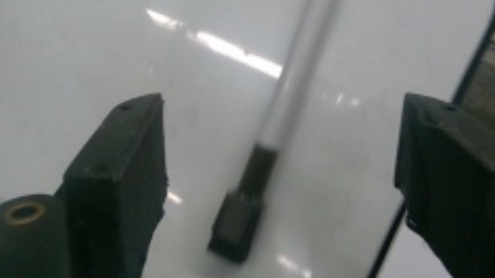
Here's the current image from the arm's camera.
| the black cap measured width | 1.5 cm |
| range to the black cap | 17.1 cm |
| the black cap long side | 2.6 cm |
